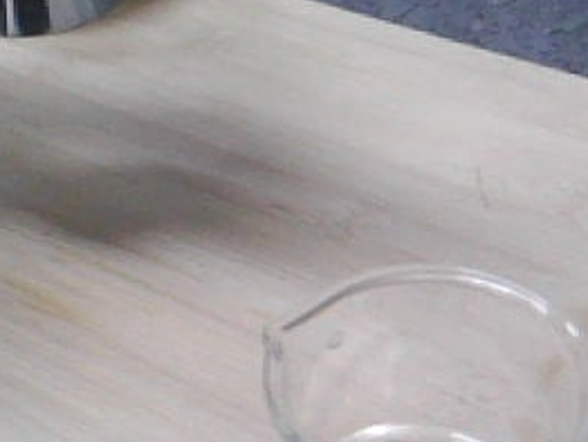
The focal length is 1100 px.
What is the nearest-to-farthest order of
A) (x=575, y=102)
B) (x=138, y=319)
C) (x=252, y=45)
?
(x=138, y=319) → (x=575, y=102) → (x=252, y=45)

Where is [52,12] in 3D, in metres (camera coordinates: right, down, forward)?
(-0.054, -0.047, 0.251)

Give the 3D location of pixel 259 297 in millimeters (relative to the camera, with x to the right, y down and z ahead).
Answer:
(-8, 18, 261)

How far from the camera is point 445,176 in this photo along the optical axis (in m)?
0.301

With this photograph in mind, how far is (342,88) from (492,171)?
2.48 inches

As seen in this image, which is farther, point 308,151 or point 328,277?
point 308,151

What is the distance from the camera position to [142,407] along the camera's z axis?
232mm

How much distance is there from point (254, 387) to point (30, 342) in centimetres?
5.2

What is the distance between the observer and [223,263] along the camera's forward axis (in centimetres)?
27.2

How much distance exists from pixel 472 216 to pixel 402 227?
19 millimetres

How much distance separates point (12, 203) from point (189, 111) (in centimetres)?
6.4

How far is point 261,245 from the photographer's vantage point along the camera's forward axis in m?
0.277

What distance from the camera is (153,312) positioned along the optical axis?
25.7cm

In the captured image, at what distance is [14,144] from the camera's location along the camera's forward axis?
318mm

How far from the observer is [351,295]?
190 mm

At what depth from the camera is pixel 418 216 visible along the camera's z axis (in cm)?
28.6

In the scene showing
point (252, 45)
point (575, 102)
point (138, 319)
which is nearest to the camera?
point (138, 319)

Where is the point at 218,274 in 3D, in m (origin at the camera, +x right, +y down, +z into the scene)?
(-0.018, 0.013, 0.267)

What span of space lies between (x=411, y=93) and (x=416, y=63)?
0.020 meters

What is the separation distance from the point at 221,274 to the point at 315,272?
0.023 m

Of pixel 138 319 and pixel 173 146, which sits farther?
pixel 173 146

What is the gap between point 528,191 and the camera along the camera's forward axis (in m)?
0.294

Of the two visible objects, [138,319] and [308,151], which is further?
[308,151]
